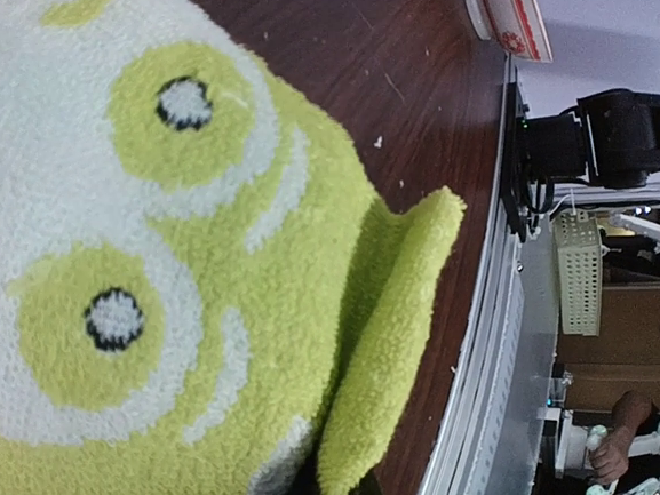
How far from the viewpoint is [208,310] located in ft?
0.20

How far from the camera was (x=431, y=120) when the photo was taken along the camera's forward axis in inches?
6.97

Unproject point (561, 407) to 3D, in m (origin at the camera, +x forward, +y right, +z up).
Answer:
(0.612, 0.452, -0.306)

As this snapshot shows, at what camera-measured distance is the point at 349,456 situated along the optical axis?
0.223 ft

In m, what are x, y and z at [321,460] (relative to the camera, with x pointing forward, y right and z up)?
(0.069, -0.002, -0.043)

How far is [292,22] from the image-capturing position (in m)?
0.10

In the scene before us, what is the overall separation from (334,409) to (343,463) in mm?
12

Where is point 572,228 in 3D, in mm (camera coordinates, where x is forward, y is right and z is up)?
(579, 421, 39)

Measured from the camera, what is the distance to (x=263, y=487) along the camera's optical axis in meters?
0.06

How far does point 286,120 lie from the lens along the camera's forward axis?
0.07m

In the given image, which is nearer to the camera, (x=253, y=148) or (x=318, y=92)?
(x=253, y=148)

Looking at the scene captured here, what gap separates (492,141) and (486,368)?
6.80 inches

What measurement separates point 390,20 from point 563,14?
16.77 inches

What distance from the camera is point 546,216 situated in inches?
20.91

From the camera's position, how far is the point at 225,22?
81 mm

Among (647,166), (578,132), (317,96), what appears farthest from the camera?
(578,132)

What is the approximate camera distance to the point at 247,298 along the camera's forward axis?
64 mm

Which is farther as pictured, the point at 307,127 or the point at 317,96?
the point at 317,96

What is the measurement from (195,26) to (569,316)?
0.83 meters

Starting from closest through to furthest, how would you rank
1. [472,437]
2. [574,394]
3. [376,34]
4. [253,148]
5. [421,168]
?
1. [253,148]
2. [376,34]
3. [421,168]
4. [472,437]
5. [574,394]

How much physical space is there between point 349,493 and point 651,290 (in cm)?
294.0

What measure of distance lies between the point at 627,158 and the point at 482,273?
0.589 feet

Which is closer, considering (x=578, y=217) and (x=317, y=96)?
(x=317, y=96)
